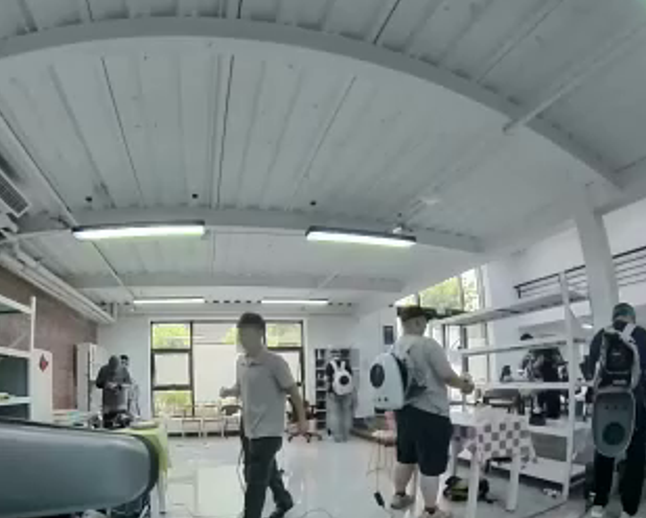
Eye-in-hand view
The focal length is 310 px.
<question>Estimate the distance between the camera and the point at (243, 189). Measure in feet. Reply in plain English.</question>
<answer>Looks like 9.7 feet.</answer>
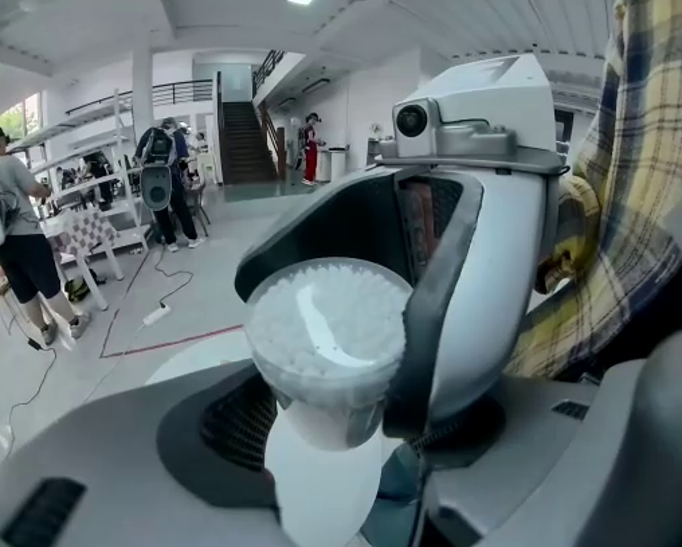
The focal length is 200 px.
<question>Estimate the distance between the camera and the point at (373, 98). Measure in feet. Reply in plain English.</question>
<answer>Looks like 9.4 feet.</answer>
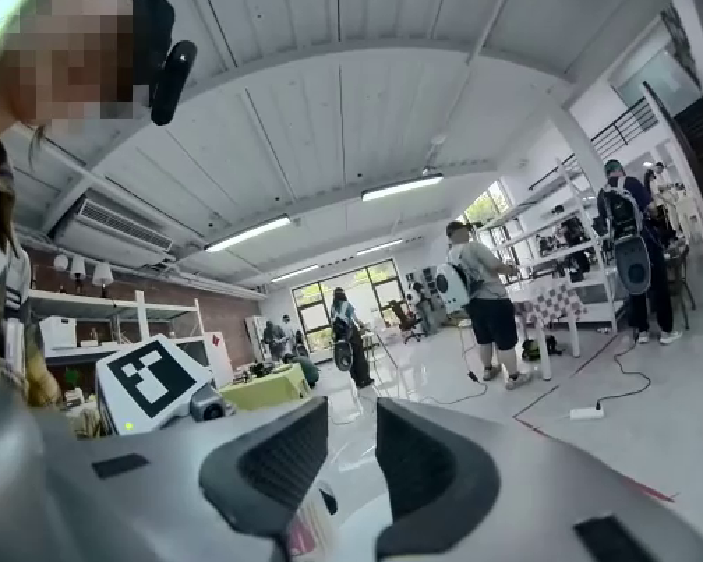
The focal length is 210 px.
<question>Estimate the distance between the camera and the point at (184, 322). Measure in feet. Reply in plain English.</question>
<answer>Looks like 8.7 feet.</answer>
